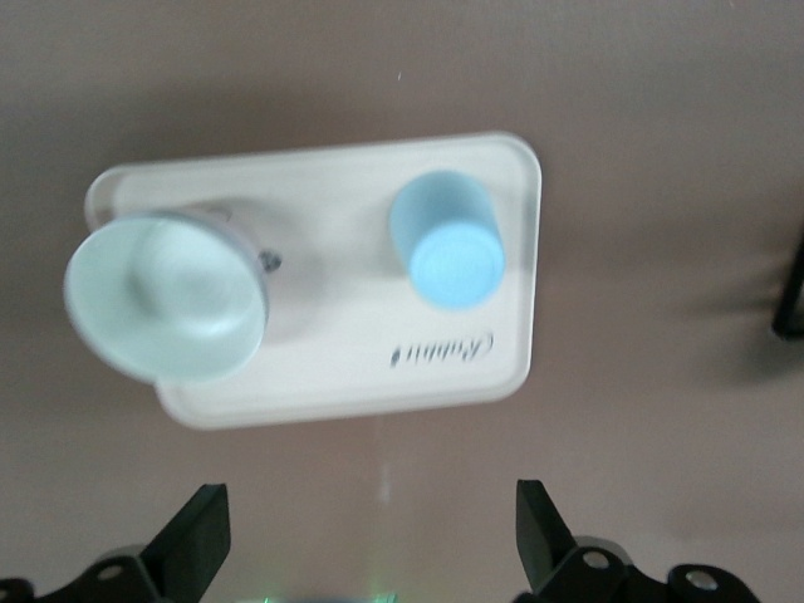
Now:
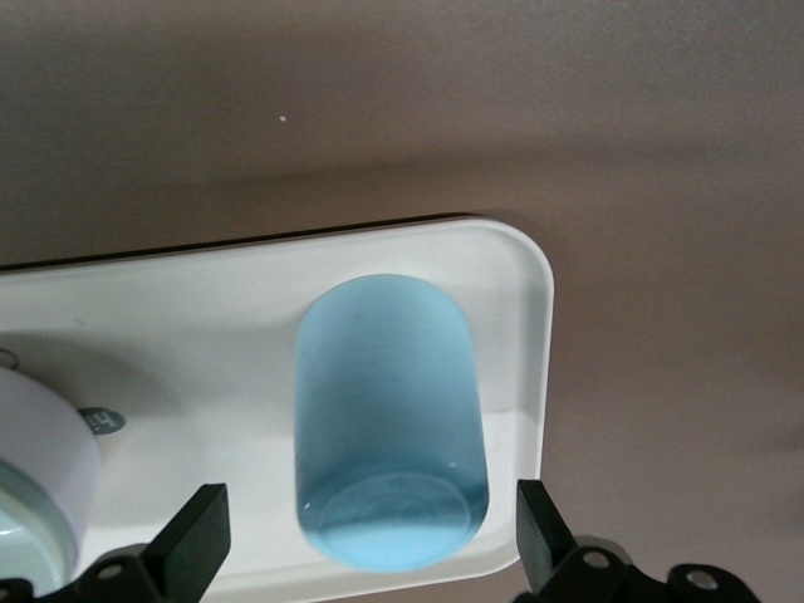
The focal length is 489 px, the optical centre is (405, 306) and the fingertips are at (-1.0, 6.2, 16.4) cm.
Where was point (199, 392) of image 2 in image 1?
[329, 244]
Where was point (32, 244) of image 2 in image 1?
[251, 141]
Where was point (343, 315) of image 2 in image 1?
[422, 186]
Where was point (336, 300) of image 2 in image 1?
[417, 183]
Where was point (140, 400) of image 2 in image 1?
[294, 247]
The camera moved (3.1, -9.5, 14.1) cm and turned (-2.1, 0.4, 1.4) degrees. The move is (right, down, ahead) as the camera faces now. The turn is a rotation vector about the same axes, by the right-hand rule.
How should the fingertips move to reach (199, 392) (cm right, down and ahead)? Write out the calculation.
Same point in image 1: (329, 244)
Lens distortion: small
Without the rotation = (329, 244) rotated by (2.1, -0.4, -1.4) degrees = (323, 228)
Disparity in y = 228 - 392 = -164 px
Pixels from centre = 228 - 306 = -78 px
Depth = (focal length · move down - pixels from centre · move ahead) / disparity = (489 · (-9.5) - (-78) · 14.1) / (-164) = (-4645.5 - (-1099.8)) / (-164) = -3545.7 / (-164) = 21.6 cm
Right of the camera = (x - centre x) · depth / focal length = (199 - 405) · 21.6 / 489 = -9.1 cm
Down from the camera = (y - centre y) · depth / focal length = (392 - 306) · 21.6 / 489 = 3.8 cm
Offset = (right, down, depth) - fingertips = (-9.1, 3.8, 21.6) - (-1.0, 6.2, 16.4) = (-8.1, -2.4, 5.2) cm
Between the fingers? no
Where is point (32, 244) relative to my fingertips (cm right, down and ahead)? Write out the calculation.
Same point in image 1: (251, 141)
Lens distortion: small
Without the rotation = (251, 141) rotated by (2.1, -0.4, -1.4) degrees = (241, 124)
Disparity in x = 241 - 32 = 209 px
Pixels from centre = 241 - 405 = -164 px
Depth = (focal length · move right - pixels from centre · move ahead) / disparity = (489 · 3.1 - (-164) · 14.1) / 209 = (1515.9 - (-2312.4)) / 209 = 3828.3 / 209 = 18.3 cm
Right of the camera ≈ -14.2 cm
Down from the camera ≈ -2.4 cm
Offset = (right, down, depth) - fingertips = (-14.2, -2.4, 18.3) - (-1.0, 6.2, 16.4) = (-13.2, -8.6, 1.9) cm
Between the fingers? no
